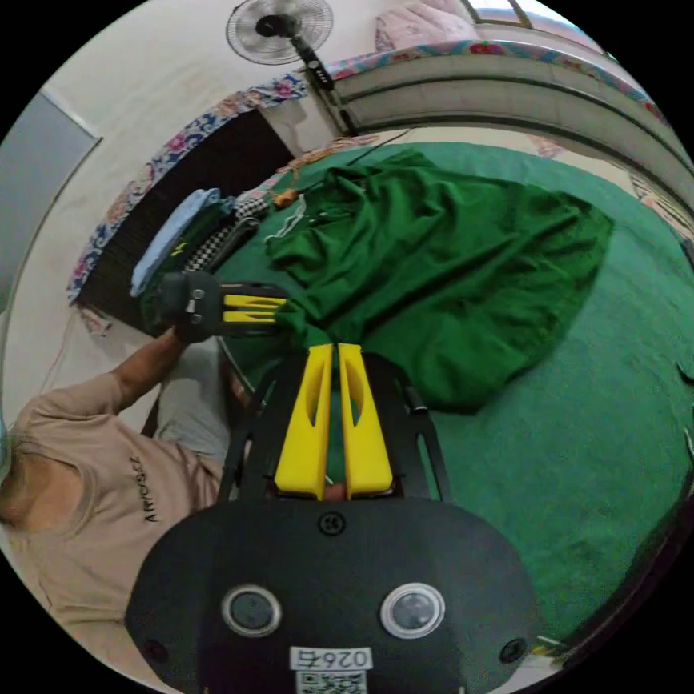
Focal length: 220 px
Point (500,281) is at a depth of 262 mm.
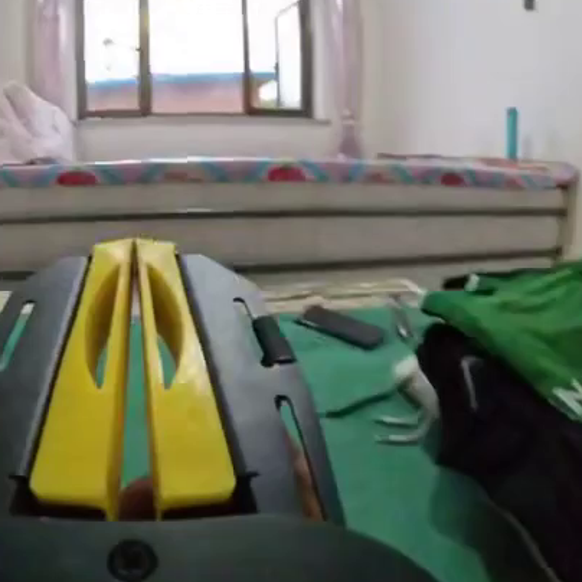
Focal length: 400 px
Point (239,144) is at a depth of 3739 mm.
